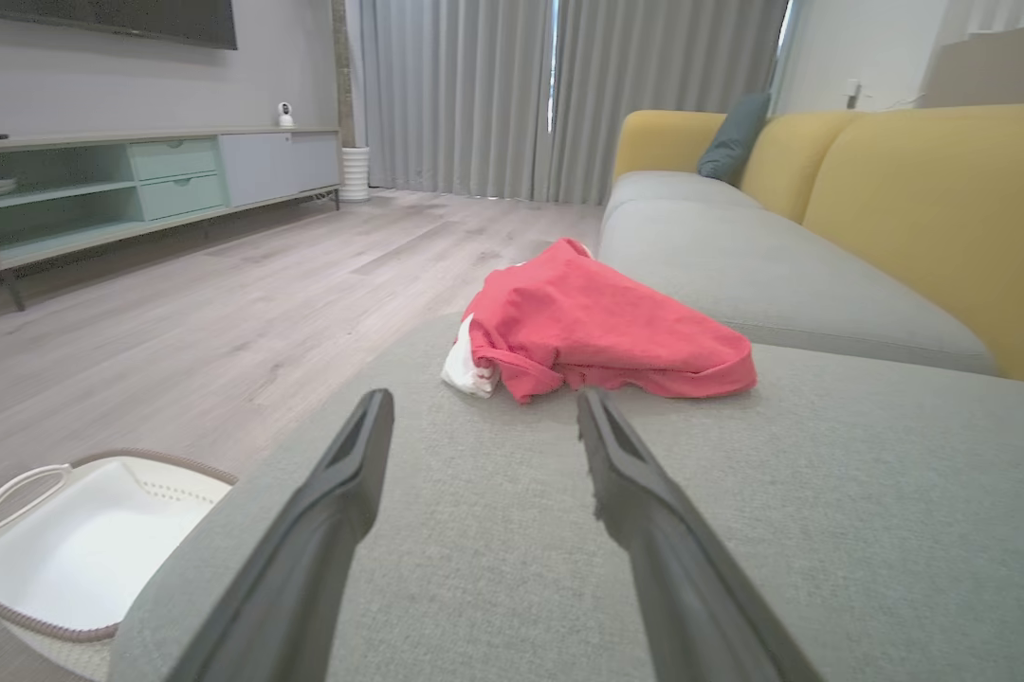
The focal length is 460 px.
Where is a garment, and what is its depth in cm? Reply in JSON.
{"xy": [573, 325], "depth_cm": 35.4}
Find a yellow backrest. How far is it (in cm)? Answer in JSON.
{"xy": [952, 186], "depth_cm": 81.3}
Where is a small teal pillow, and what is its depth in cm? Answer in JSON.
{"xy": [729, 152], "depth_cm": 217.5}
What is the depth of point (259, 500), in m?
0.30
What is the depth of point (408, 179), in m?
4.00
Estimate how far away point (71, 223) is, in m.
1.71
